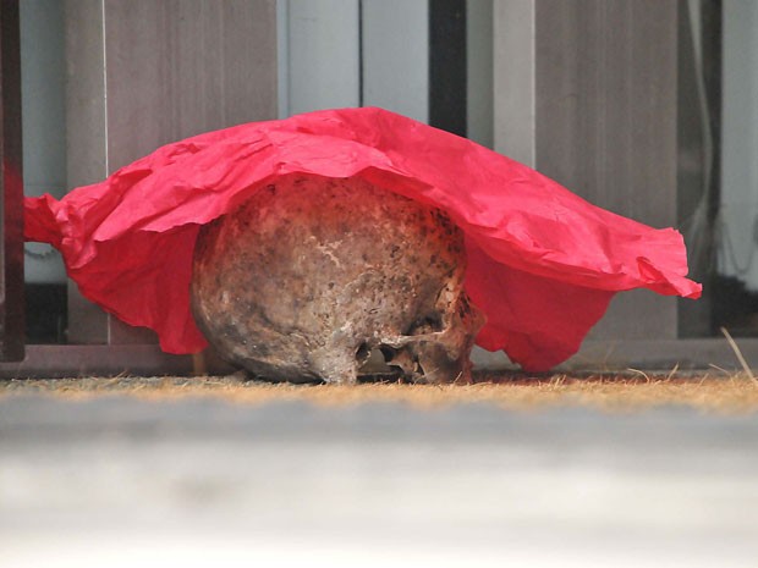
Report the depth value at the red tarp draped over skull seen at column 383, row 148.
Options: 22 cm | 92 cm | 45 cm | 188 cm
92 cm
Ignore everything else; how wide is the human skull seen at column 334, row 284?
Options: 8 cm | 12 cm
12 cm
Before I go further, how long is the human skull seen at column 334, row 284?
Options: 32 cm | 10 cm | 18 cm | 57 cm
18 cm
